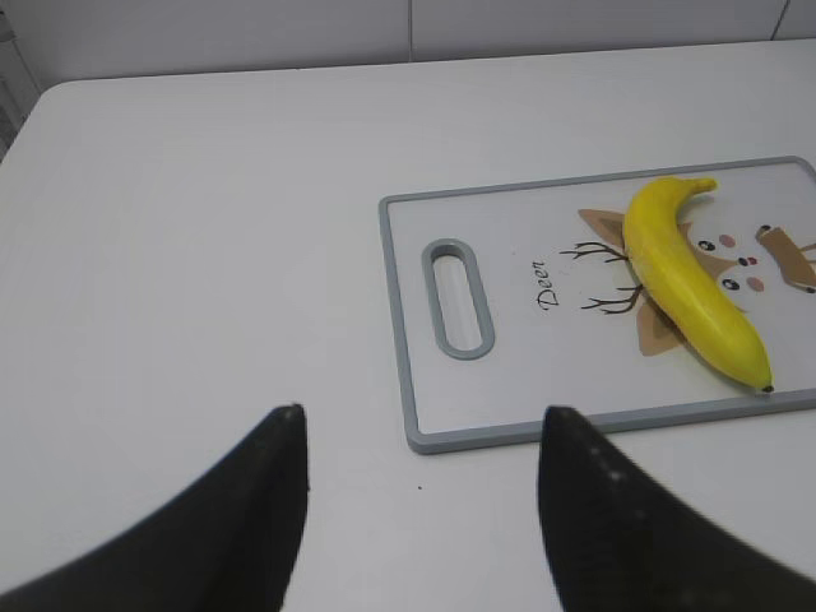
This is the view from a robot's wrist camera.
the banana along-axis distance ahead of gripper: 25 cm
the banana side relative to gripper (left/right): Right
